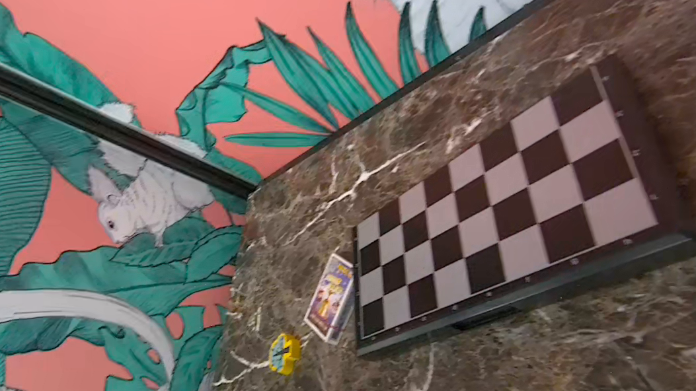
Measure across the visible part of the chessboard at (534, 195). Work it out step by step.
Physical span ≈ 27.3 cm
Edge pixels: (355, 258), (661, 152)
Apparent span = √((661 − 355)² + (258 − 152)²) = 324 px
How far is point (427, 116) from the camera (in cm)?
50.7
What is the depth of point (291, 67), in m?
0.607
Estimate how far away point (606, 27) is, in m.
0.356
